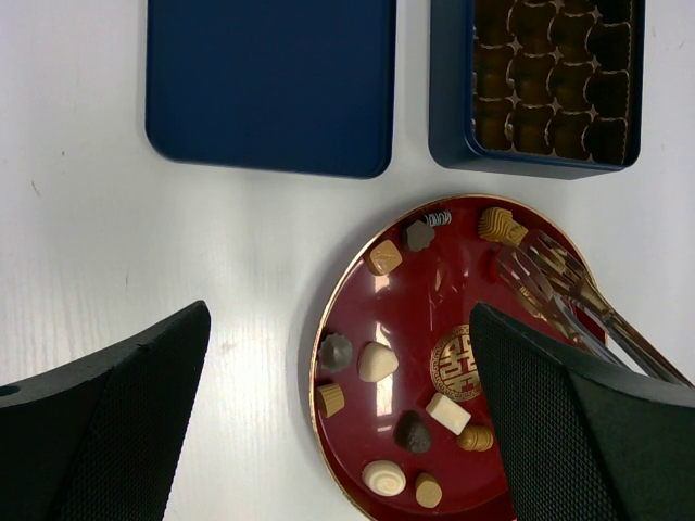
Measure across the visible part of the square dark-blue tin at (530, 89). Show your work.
Physical size ≈ 19.2 cm
Endpoints: (430, 89), (641, 89)
Size in pixels = 641 - 430 = 211 px
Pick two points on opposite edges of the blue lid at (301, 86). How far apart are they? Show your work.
Physical size ≈ 19.2 cm
Endpoints: (146, 83), (393, 89)
Size in pixels = sqrt((393 - 146)^2 + (89 - 83)^2) = 247 px
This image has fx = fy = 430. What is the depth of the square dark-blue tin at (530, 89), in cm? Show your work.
Depth = focal length * physical size / size in pixels = 430 * 19.2 / 211 = 39.1 cm
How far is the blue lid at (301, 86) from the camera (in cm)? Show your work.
Depth = focal length * physical size / size in pixels = 430 * 19.2 / 247 = 33.4 cm
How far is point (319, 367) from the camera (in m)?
0.340
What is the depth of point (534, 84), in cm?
38.8
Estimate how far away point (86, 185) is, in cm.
29.0
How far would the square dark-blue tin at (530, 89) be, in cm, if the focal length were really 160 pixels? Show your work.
Depth = focal length * physical size / size in pixels = 160 * 19.2 / 211 = 14.6 cm
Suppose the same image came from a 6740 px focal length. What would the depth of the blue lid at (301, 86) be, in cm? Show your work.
Depth = focal length * physical size / size in pixels = 6740 * 19.2 / 247 = 523.9 cm
